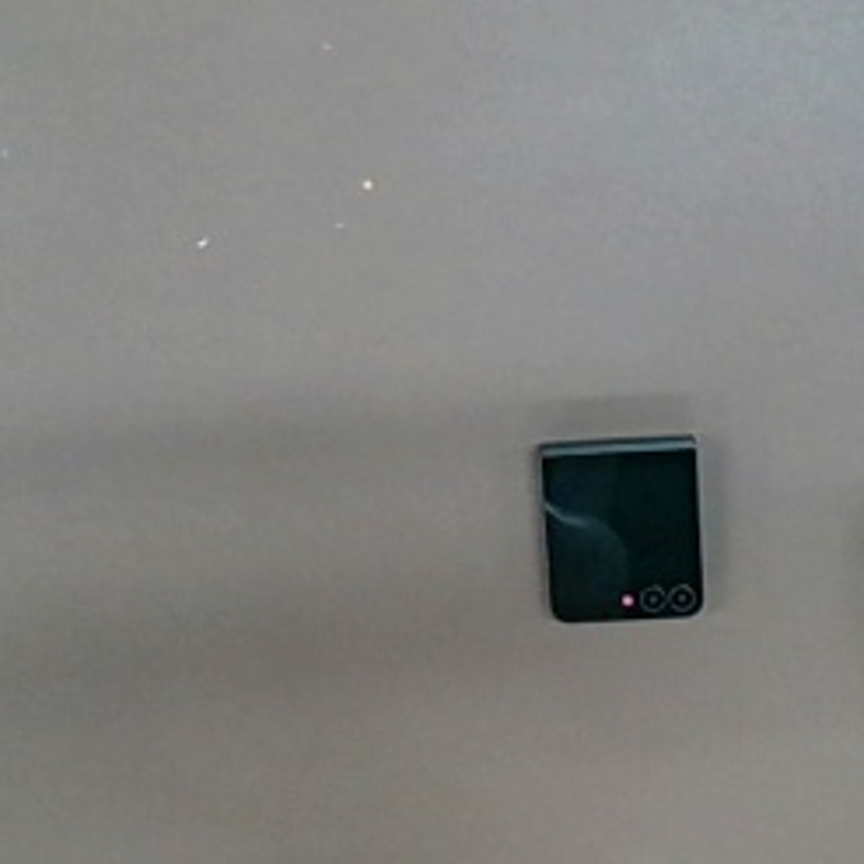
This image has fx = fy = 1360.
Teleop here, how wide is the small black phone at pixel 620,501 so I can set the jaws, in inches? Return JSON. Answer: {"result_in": 2.7}
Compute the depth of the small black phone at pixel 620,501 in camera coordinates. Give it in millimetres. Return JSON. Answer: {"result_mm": 615}
